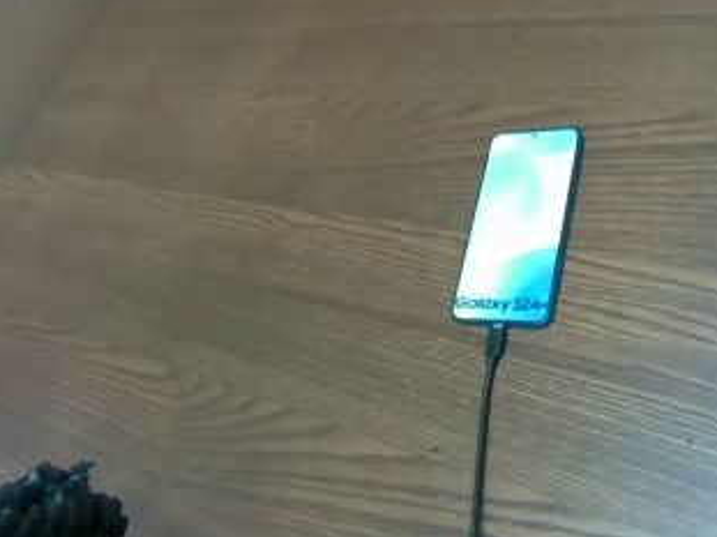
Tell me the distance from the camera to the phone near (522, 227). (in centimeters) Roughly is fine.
about 53 centimetres
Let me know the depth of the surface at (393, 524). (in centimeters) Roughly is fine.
about 50 centimetres
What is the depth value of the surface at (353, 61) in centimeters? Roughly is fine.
about 73 centimetres
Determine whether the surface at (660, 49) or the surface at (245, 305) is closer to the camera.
the surface at (660, 49)
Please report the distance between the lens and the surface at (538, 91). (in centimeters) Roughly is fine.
about 59 centimetres
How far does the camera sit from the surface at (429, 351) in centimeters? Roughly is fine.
about 54 centimetres
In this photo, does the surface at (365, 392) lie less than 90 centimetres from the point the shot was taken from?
yes
